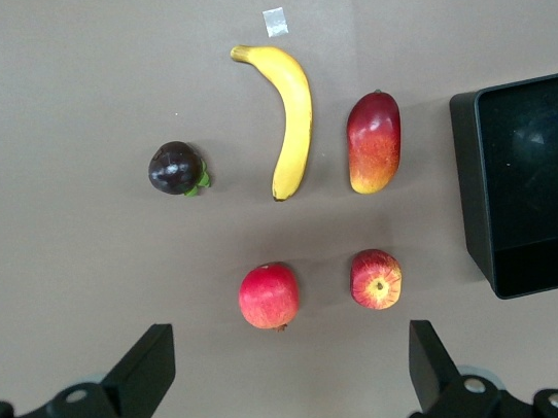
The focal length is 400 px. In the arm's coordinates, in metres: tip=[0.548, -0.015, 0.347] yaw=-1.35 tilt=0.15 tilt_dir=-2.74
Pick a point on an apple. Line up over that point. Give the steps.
Apple: at (376, 274)
Going straight down, the gripper lands at: (302, 169)
Gap right in the image ≈ 0.086 m
Gap up in the image ≈ -0.126 m
Image right, in the arm's axes = (cos(yaw), sin(yaw)) = (cos(-1.35), sin(-1.35)) = (0.219, -0.976)
Image up, in the arm's axes = (-sin(yaw), cos(yaw)) = (0.976, 0.219)
Move = gap right * image right + gap up * image up = 0.086 * (0.219, -0.976) + (-0.126) * (0.976, 0.219) = (-0.104, -0.112) m
New position = tip + move = (0.548, -0.015) + (-0.104, -0.112) = (0.444, -0.127) m
Distance to move = sqrt((-0.104)^2 + (-0.112)^2) = 0.153 m
Lined up to begin with (within 0.02 m)? 0.153 >= 0.02, so no
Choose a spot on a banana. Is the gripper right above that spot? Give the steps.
Banana: at (273, 63)
Going straight down, the gripper lands at: (302, 169)
Gap right in the image ≈ -0.030 m
Gap up in the image ≈ 0.123 m
Image right, in the arm's axes = (cos(yaw), sin(yaw)) = (cos(-1.35), sin(-1.35)) = (0.219, -0.976)
Image up, in the arm's axes = (-sin(yaw), cos(yaw)) = (0.976, 0.219)
Move = gap right * image right + gap up * image up = -0.030 * (0.219, -0.976) + 0.123 * (0.976, 0.219) = (0.113, 0.056) m
New position = tip + move = (0.548, -0.015) + (0.113, 0.056) = (0.661, 0.041) m
Distance to move = sqrt(0.113^2 + 0.056^2) = 0.126 m
Lined up (within 0.02 m)? 0.126 >= 0.02, so no
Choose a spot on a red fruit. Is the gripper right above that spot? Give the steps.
Red fruit: at (269, 299)
Going straight down, the gripper lands at: (302, 169)
Gap right in the image ≈ -0.045 m
Gap up in the image ≈ -0.149 m
Image right, in the arm's axes = (cos(yaw), sin(yaw)) = (cos(-1.35), sin(-1.35)) = (0.219, -0.976)
Image up, in the arm's axes = (-sin(yaw), cos(yaw)) = (0.976, 0.219)
Move = gap right * image right + gap up * image up = -0.045 * (0.219, -0.976) + (-0.149) * (0.976, 0.219) = (-0.155, 0.011) m
New position = tip + move = (0.548, -0.015) + (-0.155, 0.011) = (0.393, -0.004) m
Distance to move = sqrt((-0.155)^2 + 0.011^2) = 0.155 m
Lined up (within 0.02 m)? 0.155 >= 0.02, so no
